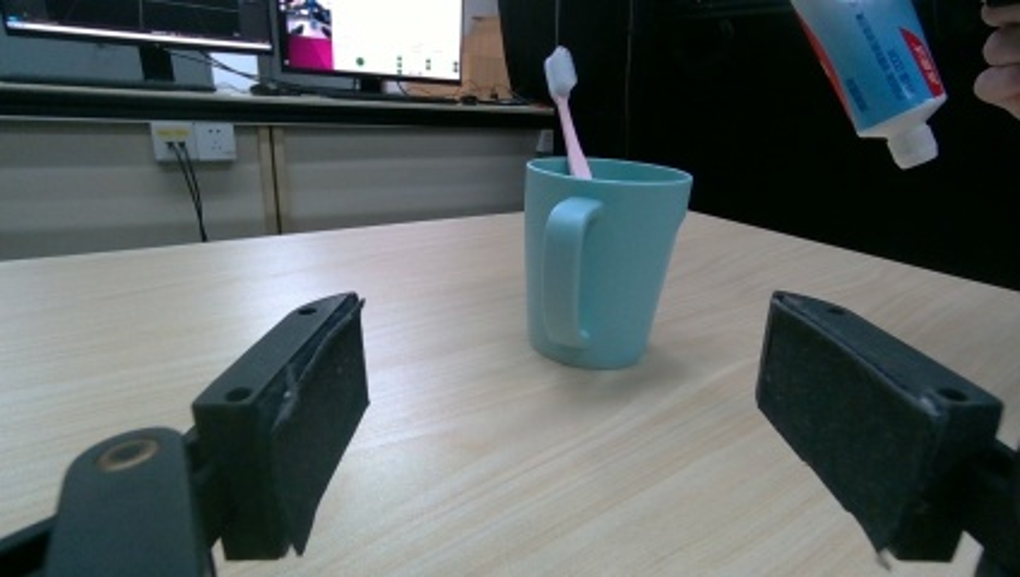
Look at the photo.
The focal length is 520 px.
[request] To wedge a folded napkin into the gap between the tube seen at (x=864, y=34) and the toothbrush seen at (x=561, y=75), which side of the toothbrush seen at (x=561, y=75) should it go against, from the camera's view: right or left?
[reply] right
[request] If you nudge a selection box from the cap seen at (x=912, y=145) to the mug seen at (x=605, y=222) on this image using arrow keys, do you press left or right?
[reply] left
